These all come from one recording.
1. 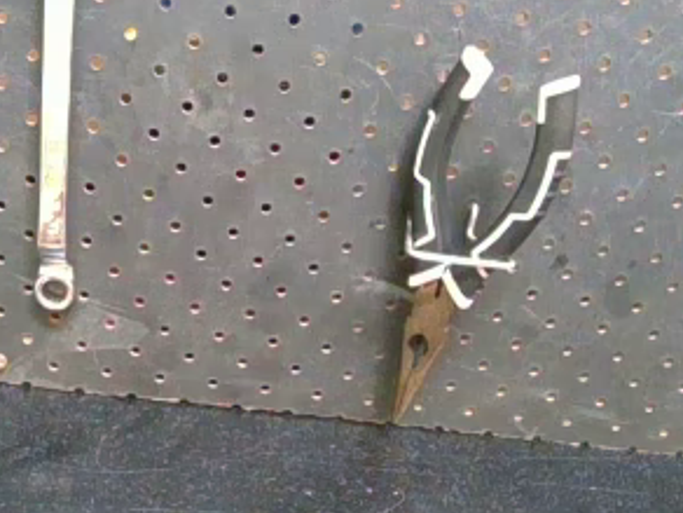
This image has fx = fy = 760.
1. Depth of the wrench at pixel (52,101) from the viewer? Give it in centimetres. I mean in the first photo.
30.7
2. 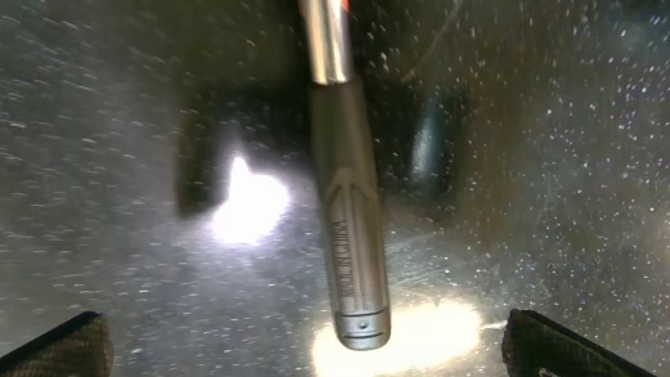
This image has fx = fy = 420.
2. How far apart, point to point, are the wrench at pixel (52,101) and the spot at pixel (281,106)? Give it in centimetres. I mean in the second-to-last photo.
9.6
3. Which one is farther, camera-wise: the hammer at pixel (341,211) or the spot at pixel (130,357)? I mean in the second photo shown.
spot at pixel (130,357)
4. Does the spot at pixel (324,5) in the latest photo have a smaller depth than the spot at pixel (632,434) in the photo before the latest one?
Yes.
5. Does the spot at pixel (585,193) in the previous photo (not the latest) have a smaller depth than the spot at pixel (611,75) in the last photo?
No.
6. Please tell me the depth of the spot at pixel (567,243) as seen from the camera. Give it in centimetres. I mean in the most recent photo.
13.6
